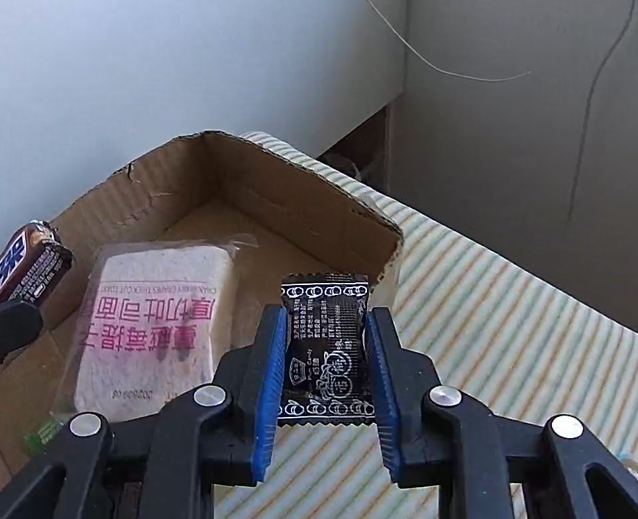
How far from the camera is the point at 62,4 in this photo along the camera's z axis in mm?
196

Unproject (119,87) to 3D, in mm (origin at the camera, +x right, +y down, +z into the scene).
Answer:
(-156, -131, 270)

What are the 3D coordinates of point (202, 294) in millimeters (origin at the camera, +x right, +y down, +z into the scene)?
(-56, 18, 193)

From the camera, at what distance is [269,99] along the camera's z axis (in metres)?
0.408

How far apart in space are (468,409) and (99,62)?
0.309m

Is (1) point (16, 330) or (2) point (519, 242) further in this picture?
(2) point (519, 242)

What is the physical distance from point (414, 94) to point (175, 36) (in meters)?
0.422

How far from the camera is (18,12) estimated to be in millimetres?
174

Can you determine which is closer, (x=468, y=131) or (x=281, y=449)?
(x=281, y=449)

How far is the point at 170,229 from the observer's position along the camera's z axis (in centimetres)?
27.5

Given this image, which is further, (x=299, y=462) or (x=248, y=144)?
(x=248, y=144)

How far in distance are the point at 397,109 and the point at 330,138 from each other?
181mm

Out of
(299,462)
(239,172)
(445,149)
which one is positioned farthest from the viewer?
(445,149)

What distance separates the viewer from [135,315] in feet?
0.605

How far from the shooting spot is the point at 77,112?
25.2 cm

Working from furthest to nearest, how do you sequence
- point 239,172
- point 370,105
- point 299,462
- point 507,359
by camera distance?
point 370,105 → point 239,172 → point 507,359 → point 299,462

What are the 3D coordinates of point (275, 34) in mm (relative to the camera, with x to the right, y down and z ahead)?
(-43, -223, 363)

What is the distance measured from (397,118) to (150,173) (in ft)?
1.666

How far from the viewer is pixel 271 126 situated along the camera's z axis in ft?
1.418

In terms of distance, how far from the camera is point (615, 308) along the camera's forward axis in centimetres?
54.6

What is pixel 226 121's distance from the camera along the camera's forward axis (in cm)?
37.8

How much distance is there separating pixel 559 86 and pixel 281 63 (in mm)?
350

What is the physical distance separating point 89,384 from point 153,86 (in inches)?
9.45
